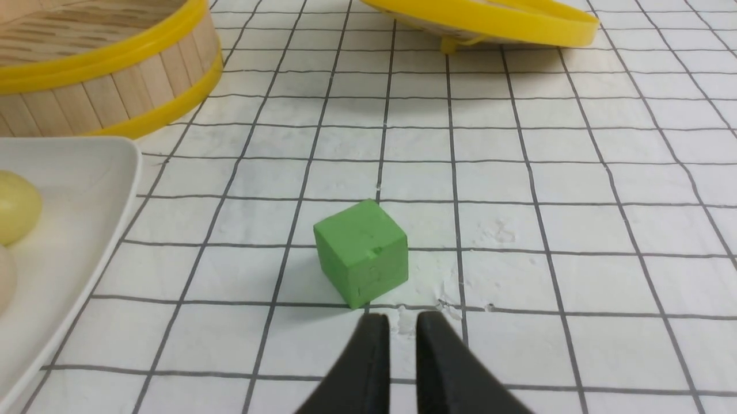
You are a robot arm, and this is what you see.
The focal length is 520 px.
If you measured straight from the green cube at <362, 251> to the point at <505, 186> with a ruler, what would you get? In centimeters, please.
=> Approx. 12.7 centimeters
Checking: how far is the point at <251, 52> from my camera right now? In centimeters, please.
=> Approx. 46.3 centimeters
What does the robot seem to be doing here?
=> The gripper seems to be reaching toward a small block, perhaps to pick it up.
Is the camera closer to the green cube at <362, 251> than to the point at <240, 92>? (Y/N)
=> Y
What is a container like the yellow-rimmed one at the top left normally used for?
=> It is normally used for holding or carrying things.
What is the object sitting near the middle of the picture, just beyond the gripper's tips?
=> A green cube
